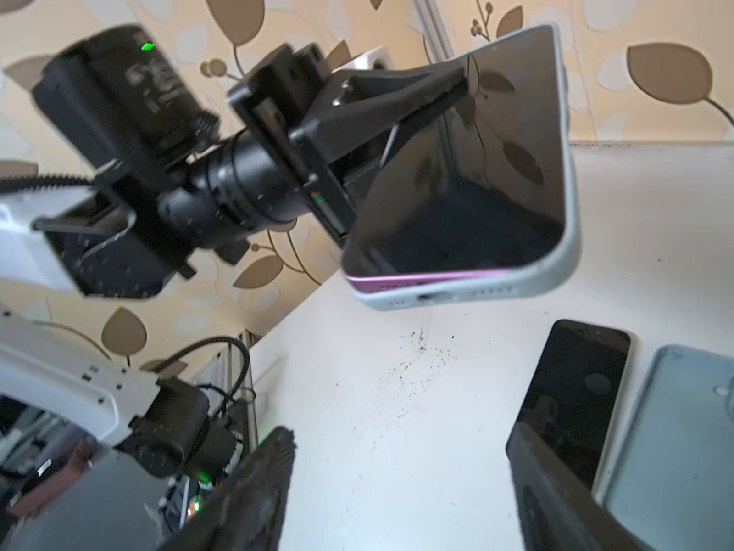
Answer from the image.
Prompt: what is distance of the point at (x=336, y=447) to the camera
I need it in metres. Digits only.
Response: 0.39

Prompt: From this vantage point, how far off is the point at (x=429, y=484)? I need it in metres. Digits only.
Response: 0.29

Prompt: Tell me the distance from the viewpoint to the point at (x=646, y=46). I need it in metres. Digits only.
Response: 0.38

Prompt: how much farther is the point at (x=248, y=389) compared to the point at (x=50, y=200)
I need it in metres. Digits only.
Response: 0.33

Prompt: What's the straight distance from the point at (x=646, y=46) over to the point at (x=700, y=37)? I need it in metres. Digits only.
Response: 0.06

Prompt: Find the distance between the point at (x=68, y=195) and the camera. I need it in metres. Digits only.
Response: 0.24

